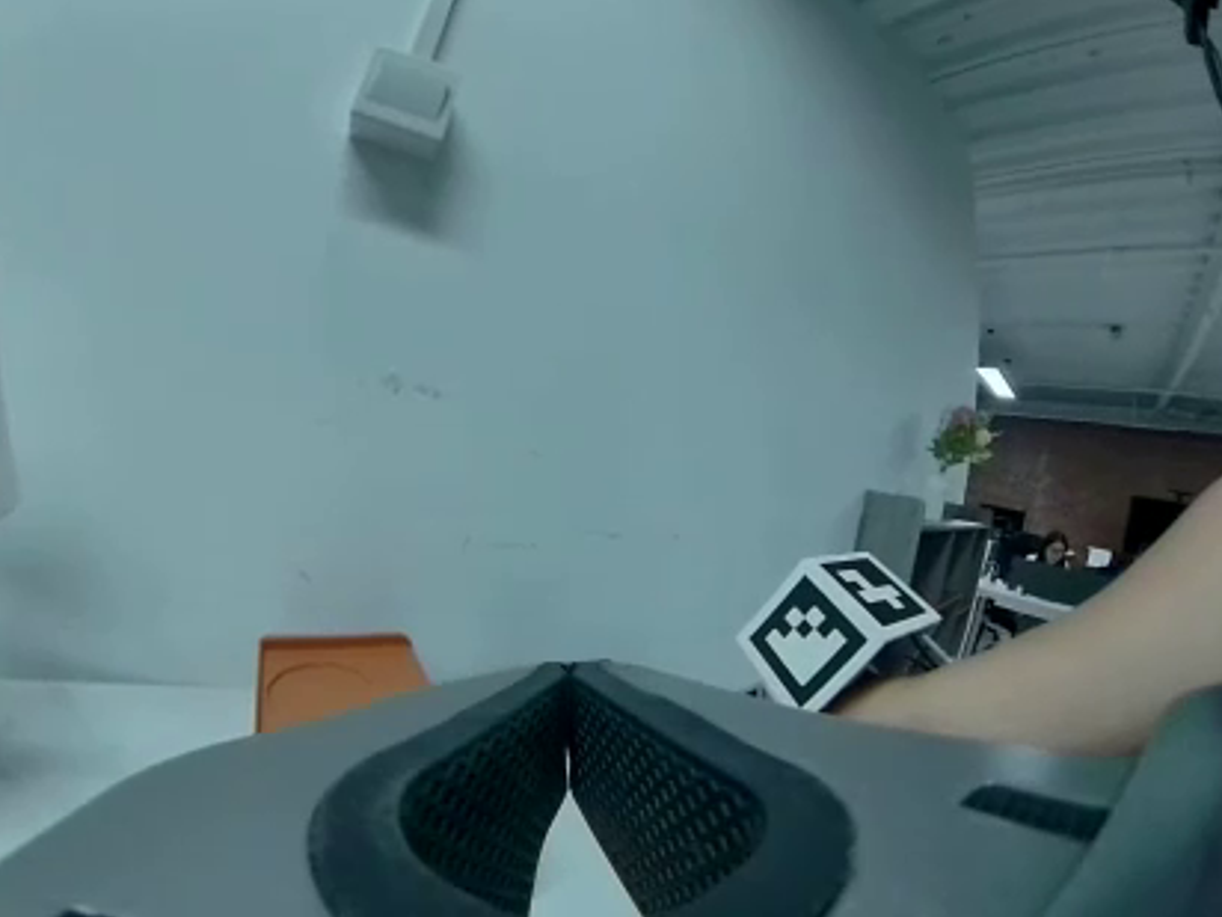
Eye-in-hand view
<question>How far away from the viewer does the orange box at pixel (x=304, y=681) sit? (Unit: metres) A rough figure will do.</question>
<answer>0.30 metres</answer>
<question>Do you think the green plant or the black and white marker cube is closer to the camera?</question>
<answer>the black and white marker cube</answer>
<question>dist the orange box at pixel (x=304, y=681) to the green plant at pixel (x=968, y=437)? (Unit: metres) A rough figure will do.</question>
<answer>1.33 metres</answer>
